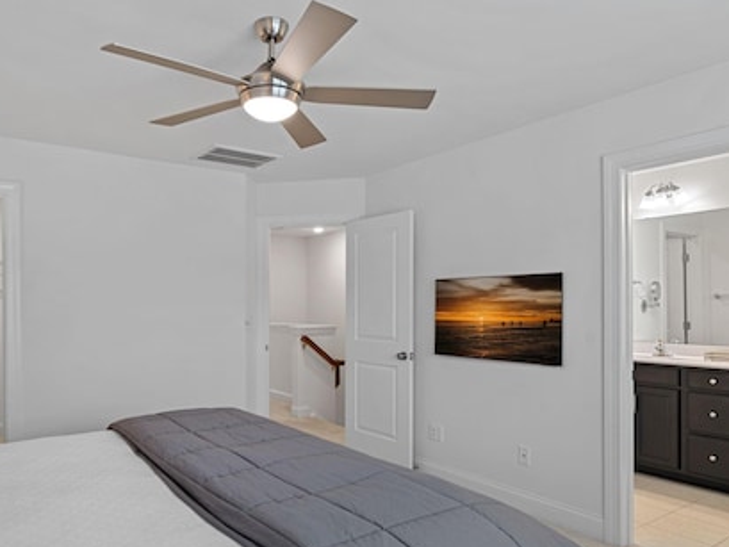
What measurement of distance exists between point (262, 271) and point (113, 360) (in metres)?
1.44

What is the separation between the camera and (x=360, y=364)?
4.71 m

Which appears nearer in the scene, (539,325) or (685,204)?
(539,325)

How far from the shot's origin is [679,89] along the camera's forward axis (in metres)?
3.01

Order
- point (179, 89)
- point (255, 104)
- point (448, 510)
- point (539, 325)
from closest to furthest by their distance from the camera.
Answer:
point (448, 510), point (255, 104), point (179, 89), point (539, 325)

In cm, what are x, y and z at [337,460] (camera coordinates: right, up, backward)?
(-10, -69, -211)

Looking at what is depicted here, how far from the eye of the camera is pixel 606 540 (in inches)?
127

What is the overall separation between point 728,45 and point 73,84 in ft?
9.79

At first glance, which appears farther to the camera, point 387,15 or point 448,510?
point 387,15

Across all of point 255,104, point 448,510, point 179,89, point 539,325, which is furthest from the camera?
point 539,325

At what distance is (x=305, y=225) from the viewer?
4.95 metres

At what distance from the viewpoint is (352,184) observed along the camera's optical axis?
16.2 feet

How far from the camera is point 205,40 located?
230 cm

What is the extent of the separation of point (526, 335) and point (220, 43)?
8.07 ft

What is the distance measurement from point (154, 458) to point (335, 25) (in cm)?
171

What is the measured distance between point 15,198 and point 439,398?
3.22 meters

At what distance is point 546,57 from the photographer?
8.88ft

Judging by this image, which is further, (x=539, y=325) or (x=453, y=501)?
(x=539, y=325)

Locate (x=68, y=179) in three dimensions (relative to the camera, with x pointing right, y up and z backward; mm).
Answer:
(-2052, 656, -3801)

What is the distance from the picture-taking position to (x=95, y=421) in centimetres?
385

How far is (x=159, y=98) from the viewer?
2.97 meters

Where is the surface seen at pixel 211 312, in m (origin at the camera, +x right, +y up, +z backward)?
(-1.22, -0.31, -4.46)

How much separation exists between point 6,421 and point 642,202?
5144 mm
